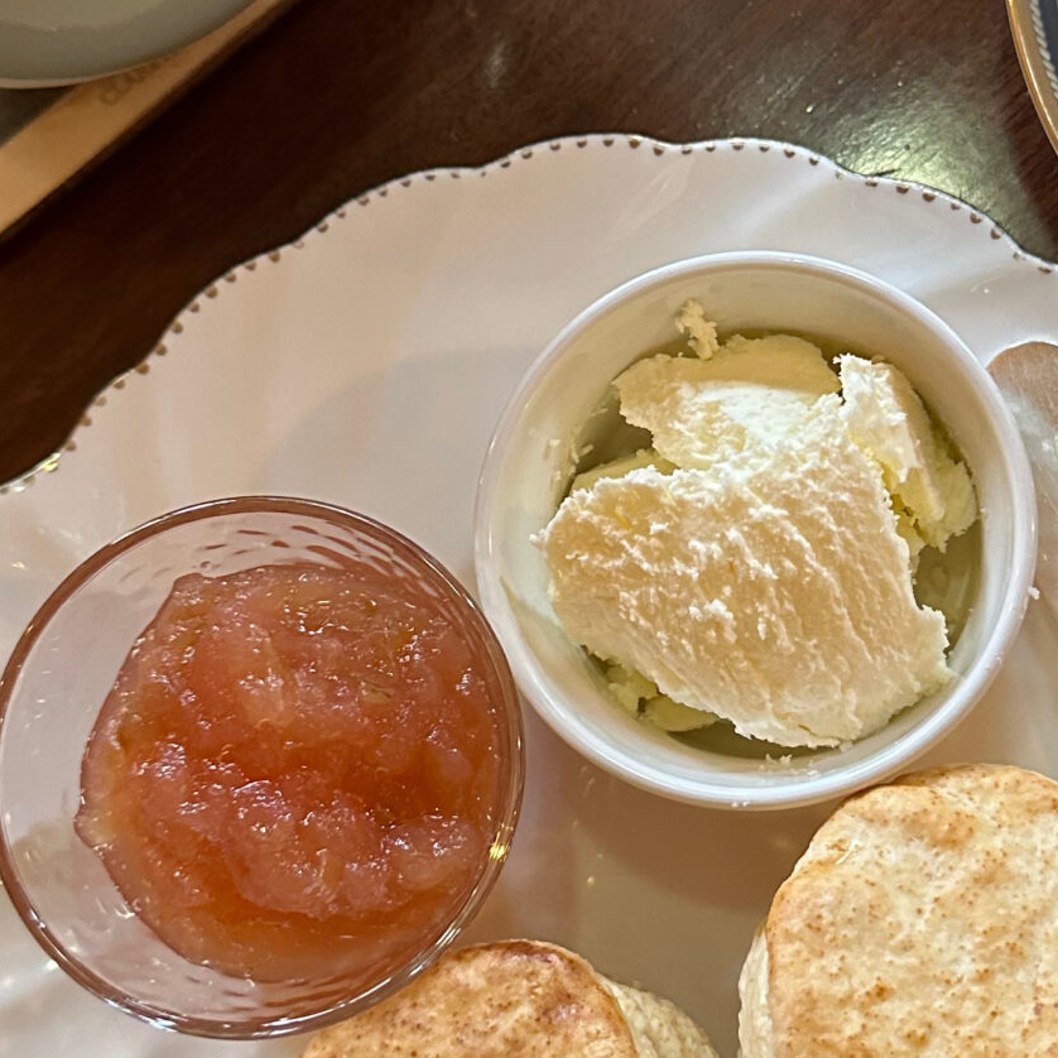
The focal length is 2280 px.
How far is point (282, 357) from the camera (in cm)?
31.1
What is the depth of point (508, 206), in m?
0.31
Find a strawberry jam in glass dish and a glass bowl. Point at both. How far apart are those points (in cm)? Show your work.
Strawberry jam in glass dish: at (254, 768), depth ≈ 28.5 cm
Glass bowl: at (67, 720), depth ≈ 29.6 cm
Difference in the image plane ≈ 2.7 cm
Depth difference = 29.6 - 28.5 = 1.1 cm
Distance = sqrt(difference in the image plane^2 + depth difference^2) = sqrt(2.7^2 + 1.1^2) = 2.9 cm
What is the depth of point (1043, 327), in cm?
30.7
